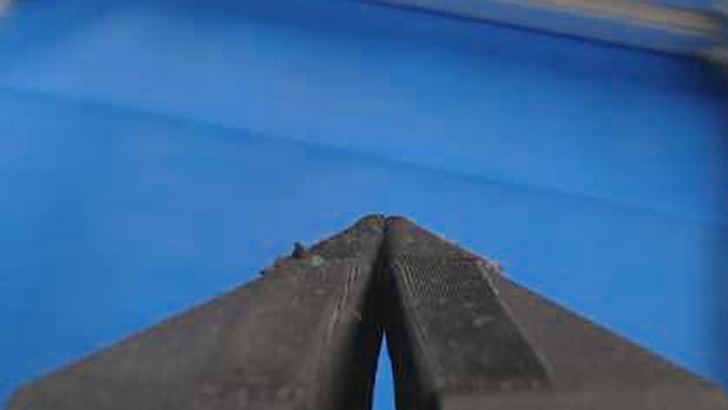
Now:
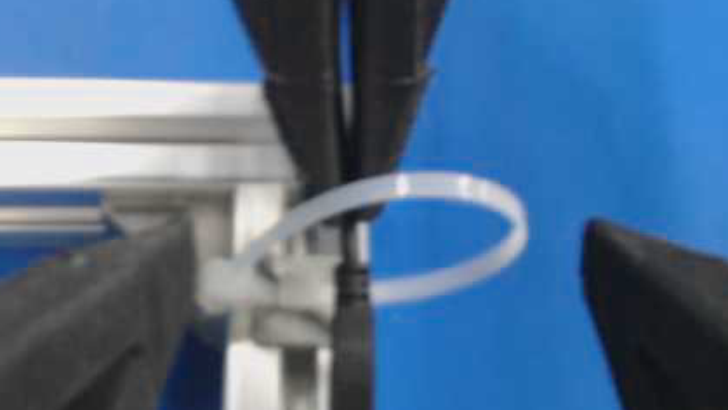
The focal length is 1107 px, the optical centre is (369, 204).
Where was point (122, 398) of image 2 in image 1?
on the gripper
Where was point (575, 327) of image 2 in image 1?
out of view
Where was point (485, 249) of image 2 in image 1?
out of view
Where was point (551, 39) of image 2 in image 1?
out of view
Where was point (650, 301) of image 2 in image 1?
on the gripper
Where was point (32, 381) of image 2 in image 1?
on the gripper
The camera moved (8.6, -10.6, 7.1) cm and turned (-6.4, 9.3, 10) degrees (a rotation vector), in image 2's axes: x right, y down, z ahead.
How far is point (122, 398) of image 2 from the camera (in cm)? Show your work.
Same point in image 1: it moves with the camera, so can't triangulate
Depth ~ 13.1 cm
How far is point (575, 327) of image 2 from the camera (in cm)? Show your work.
Same point in image 1: out of view, so can't triangulate
Depth ~ 26.6 cm
